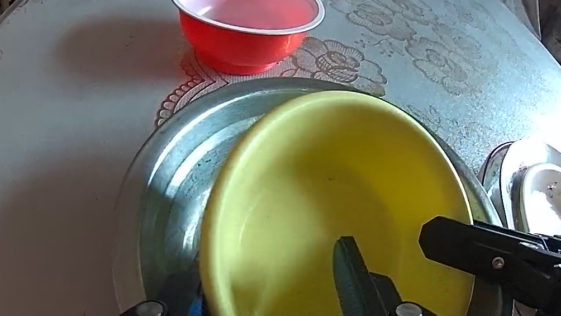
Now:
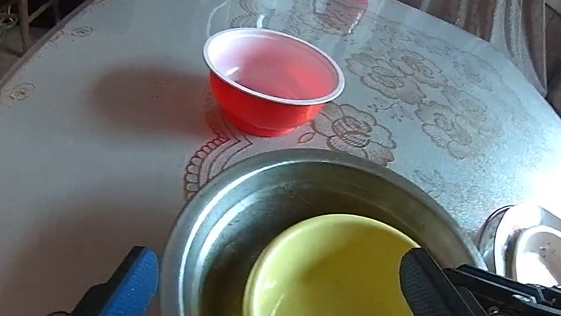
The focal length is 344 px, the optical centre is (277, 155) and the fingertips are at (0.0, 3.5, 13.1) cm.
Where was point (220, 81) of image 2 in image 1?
[190, 18]
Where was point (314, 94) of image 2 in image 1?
[292, 24]
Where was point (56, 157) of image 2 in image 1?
[24, 118]
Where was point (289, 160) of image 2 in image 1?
[262, 90]
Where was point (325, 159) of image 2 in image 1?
[304, 86]
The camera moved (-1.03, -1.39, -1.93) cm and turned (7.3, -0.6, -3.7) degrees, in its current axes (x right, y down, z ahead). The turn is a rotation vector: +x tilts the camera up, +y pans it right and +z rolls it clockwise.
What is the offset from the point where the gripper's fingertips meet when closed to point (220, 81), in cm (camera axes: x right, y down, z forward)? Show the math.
Same point in image 1: (190, 18)
Lens distortion: too large to triangulate
Depth by eye ≈ 24.2 cm
Right of the camera = (x - centre x) * depth / focal length = (220 - 277) * 24.2 / 344 = -4.0 cm
Down from the camera = (y - centre y) * depth / focal length = (81 - 155) * 24.2 / 344 = -5.2 cm
From the fingertips = (right, down, depth) - fingertips = (-4.0, -5.2, 24.2) - (0.0, 3.5, 13.1) = (-4.0, -8.7, 11.1) cm
Between the fingers? no
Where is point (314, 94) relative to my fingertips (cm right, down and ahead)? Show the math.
Same point in image 1: (292, 24)
Lens distortion: too large to triangulate
Depth by eye ≈ 30.0 cm
Right of the camera = (x - centre x) * depth / focal length = (314 - 277) * 30.0 / 344 = 3.2 cm
Down from the camera = (y - centre y) * depth / focal length = (94 - 155) * 30.0 / 344 = -5.3 cm
From the fingertips = (right, down, depth) - fingertips = (3.2, -5.3, 30.0) - (0.0, 3.5, 13.1) = (3.2, -8.8, 16.9) cm
Between the fingers? no
